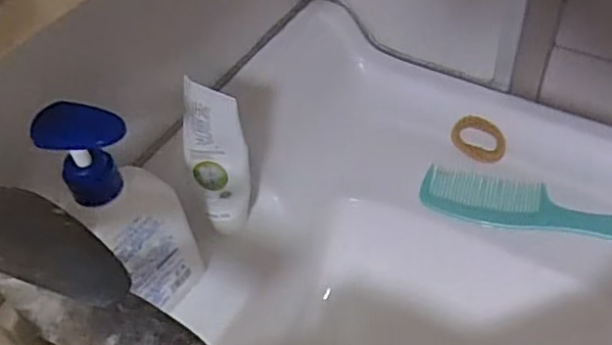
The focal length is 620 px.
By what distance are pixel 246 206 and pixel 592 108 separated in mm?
524

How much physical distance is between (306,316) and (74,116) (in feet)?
0.94

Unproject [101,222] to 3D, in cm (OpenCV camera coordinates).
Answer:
(-13.0, 3.2, 40.3)

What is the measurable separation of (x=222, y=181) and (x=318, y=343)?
0.17m

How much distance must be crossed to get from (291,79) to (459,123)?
175 mm

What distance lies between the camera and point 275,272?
21.92 inches

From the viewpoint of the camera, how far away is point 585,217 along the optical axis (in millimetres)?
540

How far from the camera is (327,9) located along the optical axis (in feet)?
2.14

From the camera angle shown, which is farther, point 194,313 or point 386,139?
point 386,139

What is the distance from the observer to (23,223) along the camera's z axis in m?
0.32

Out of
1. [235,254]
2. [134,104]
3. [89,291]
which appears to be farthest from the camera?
[235,254]

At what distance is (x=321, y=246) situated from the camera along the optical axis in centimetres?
56.7

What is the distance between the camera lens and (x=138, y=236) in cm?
43.4

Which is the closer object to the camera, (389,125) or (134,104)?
(134,104)

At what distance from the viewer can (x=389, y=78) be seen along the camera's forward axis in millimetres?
635

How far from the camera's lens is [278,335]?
0.55 metres

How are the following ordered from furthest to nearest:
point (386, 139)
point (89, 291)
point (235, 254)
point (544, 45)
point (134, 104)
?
point (544, 45) > point (386, 139) > point (235, 254) > point (134, 104) > point (89, 291)

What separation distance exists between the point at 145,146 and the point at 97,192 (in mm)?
135

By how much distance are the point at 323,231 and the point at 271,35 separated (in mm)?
200

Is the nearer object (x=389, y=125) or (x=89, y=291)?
(x=89, y=291)

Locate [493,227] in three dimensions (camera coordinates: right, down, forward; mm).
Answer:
(168, 50, 545)

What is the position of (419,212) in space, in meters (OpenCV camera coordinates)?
(0.106, 0.037, 0.571)

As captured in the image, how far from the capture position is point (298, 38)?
24.36 inches
